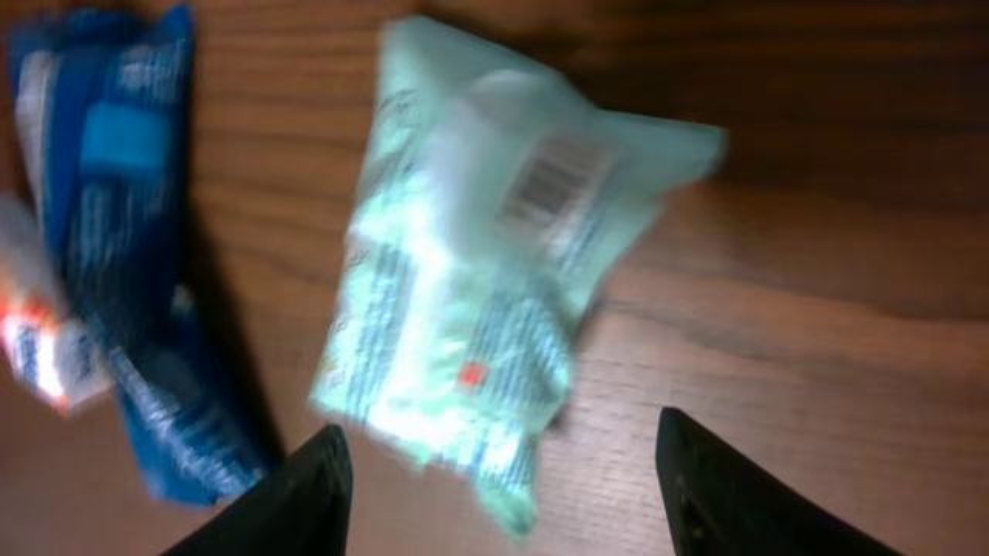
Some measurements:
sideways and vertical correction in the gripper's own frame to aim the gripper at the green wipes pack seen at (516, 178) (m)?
0.006 metres to the right, then 0.046 metres up
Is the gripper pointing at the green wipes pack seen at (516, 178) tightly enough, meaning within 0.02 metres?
nope
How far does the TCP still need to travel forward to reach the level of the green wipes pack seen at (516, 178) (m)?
around 0.034 metres
